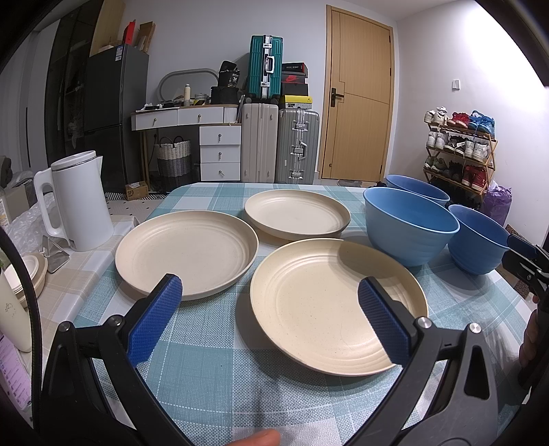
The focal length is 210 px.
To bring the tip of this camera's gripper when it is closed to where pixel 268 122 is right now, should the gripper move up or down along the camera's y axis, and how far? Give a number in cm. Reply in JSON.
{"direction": "up", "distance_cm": 89.1}

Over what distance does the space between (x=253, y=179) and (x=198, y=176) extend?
60.0cm

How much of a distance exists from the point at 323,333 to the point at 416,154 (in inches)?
118.44

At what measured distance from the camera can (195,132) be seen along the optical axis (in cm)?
209.2

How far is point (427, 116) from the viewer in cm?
154.3

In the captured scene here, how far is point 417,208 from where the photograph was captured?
362 mm

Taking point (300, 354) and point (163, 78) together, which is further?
point (163, 78)

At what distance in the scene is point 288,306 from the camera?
0.23m

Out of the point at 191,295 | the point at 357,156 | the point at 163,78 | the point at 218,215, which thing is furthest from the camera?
the point at 357,156

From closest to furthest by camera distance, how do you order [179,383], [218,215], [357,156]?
[179,383] → [218,215] → [357,156]

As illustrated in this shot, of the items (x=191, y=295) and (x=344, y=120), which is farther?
(x=344, y=120)

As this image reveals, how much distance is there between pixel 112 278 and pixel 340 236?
15.98 inches

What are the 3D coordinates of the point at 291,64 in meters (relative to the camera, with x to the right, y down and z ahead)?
(0.245, -1.634, 1.859)

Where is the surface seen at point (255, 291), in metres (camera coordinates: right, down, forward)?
(-0.015, 0.086, 0.222)

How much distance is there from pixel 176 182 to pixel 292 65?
1.76 m

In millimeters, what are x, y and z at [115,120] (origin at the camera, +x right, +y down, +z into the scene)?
(-1528, -933, 1523)

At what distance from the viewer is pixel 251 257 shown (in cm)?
28.5

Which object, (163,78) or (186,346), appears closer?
(186,346)

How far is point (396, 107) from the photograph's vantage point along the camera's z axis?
248.9 cm

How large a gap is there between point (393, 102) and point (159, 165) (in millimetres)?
3233

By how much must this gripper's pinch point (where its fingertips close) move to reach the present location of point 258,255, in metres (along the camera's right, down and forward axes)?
(-0.017, 0.031, 0.199)

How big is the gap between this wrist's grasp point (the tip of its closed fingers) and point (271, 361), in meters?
0.11

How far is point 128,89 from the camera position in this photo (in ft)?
5.07

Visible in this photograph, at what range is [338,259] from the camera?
0.31 m

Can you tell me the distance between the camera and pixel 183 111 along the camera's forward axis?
5.624 ft

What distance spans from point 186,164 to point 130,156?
2.145 ft

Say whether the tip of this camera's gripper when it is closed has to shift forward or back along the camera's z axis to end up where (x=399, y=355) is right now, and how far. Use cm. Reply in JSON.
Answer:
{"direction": "back", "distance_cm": 7.6}
